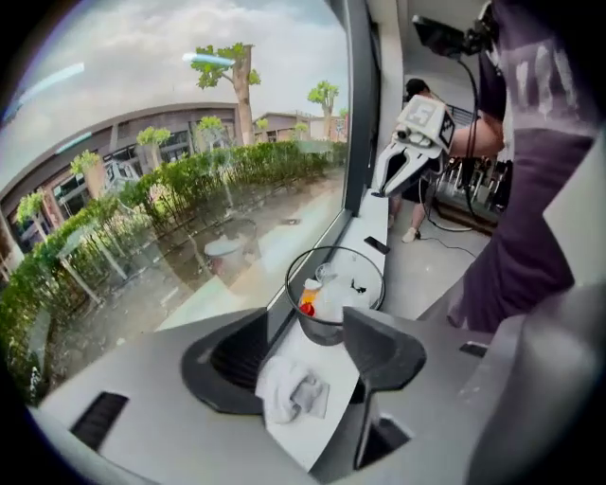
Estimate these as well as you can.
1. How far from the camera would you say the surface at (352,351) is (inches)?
The surface at (352,351) sits about 3.3 in away.
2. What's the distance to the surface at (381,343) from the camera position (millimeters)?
Approximately 57 mm.
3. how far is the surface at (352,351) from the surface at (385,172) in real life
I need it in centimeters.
Estimated: 29.4 cm.
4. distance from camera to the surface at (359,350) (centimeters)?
Close to 7.6 cm.
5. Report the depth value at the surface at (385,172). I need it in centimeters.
Approximately 24.3 cm.
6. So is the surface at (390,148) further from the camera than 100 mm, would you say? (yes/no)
yes
